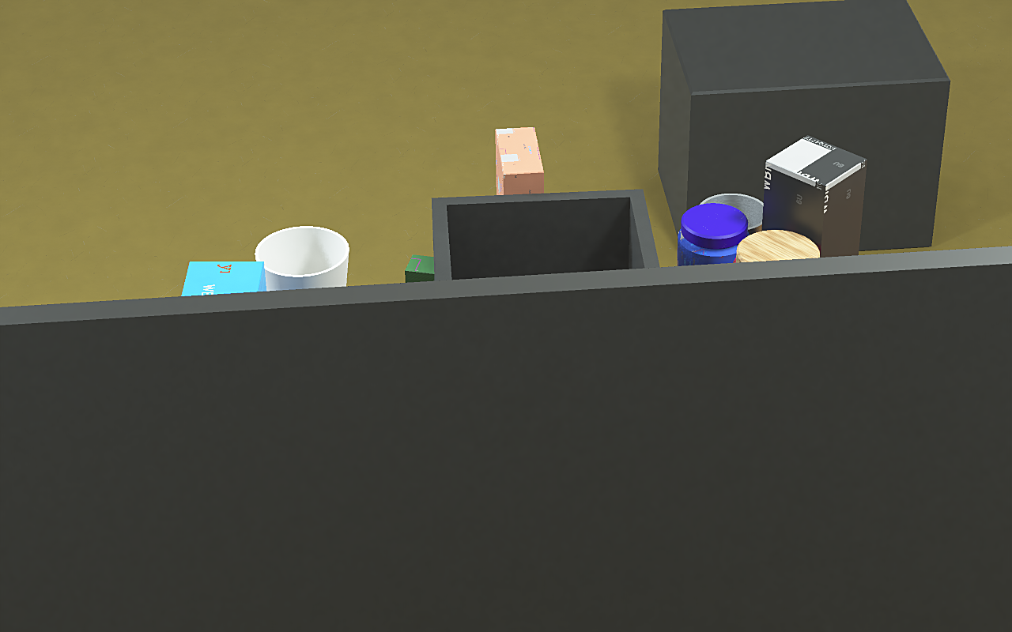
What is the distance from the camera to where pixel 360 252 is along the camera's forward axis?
374.9 centimetres

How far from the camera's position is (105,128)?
4.119m

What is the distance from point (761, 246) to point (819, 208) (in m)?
0.064

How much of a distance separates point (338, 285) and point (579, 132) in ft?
6.724

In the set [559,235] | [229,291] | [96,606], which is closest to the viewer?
[96,606]

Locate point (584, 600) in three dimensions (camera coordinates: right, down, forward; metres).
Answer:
(0.054, 0.196, 1.505)

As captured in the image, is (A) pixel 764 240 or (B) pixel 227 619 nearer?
(B) pixel 227 619

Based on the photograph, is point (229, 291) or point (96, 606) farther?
point (229, 291)

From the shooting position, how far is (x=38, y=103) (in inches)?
165.55

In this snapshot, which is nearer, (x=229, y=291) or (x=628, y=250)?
(x=229, y=291)

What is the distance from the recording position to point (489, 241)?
6.783 feet

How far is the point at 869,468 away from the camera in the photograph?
146.2 centimetres

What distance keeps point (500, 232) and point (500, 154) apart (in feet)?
0.251

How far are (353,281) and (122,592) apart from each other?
7.294 ft

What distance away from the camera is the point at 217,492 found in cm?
142.3

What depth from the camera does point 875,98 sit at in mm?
3559

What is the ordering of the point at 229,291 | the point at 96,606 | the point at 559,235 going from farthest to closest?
the point at 559,235, the point at 229,291, the point at 96,606

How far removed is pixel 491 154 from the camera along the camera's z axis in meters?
4.019

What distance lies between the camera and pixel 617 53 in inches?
171.02

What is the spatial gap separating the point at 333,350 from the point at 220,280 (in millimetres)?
610

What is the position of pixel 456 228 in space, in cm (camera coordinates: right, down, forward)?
(-4.7, -8.2, 205.7)

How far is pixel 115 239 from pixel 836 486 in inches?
98.64

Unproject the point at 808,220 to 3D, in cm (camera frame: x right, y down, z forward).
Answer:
(28.4, -9.0, 205.0)
